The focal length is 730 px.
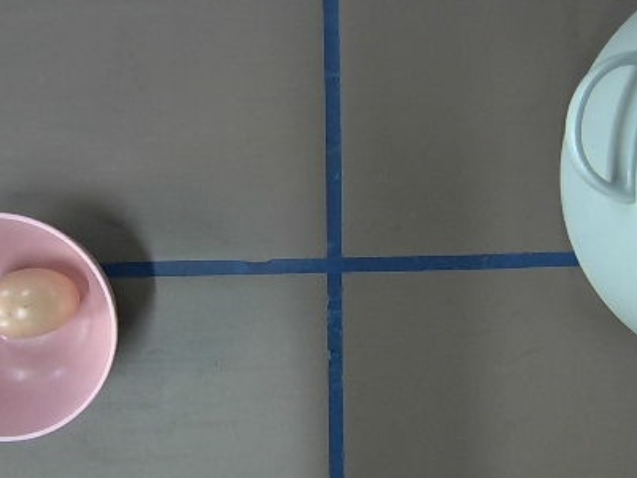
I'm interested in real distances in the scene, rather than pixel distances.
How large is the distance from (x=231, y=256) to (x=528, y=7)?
0.24 meters

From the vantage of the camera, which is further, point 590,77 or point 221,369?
point 221,369

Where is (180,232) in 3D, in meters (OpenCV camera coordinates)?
(-0.089, -0.004, 0.475)

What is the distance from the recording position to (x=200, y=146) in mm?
469

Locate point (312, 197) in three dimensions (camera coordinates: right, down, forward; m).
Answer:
(-0.004, -0.027, 0.475)

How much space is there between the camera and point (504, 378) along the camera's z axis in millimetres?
491

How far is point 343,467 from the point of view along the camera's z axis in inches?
19.46

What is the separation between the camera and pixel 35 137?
1.527ft

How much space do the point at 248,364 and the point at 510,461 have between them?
0.19 m

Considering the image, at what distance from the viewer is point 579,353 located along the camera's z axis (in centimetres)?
49.1

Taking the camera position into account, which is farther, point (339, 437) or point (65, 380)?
point (339, 437)

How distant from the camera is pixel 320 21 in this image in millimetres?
463

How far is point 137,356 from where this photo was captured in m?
0.48

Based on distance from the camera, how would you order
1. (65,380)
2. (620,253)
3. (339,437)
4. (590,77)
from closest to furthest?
1. (590,77)
2. (620,253)
3. (65,380)
4. (339,437)

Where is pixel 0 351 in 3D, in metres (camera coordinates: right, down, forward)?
(-0.205, 0.073, 0.469)

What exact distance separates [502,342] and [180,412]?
22.0cm

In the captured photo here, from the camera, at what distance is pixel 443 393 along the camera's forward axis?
49.1cm

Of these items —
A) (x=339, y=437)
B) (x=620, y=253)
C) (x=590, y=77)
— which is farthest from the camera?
(x=339, y=437)

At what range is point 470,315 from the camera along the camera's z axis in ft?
1.59

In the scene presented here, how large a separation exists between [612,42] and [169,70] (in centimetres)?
27.1

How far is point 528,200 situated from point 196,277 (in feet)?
0.73

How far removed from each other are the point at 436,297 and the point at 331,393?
94mm

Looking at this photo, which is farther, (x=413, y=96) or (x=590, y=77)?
(x=413, y=96)
